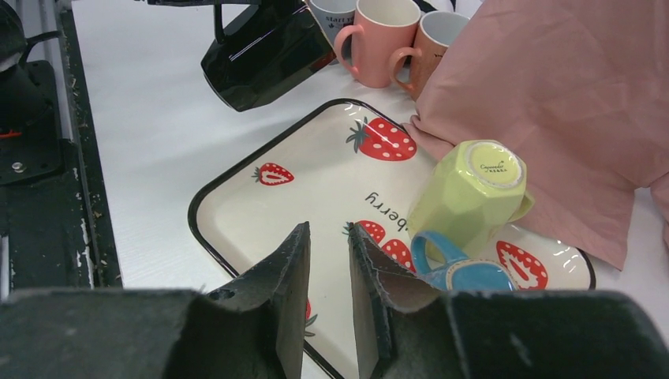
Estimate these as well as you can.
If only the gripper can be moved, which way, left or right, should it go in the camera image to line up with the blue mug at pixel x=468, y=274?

Right

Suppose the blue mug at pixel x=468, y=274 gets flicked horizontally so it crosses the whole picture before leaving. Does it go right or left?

Left

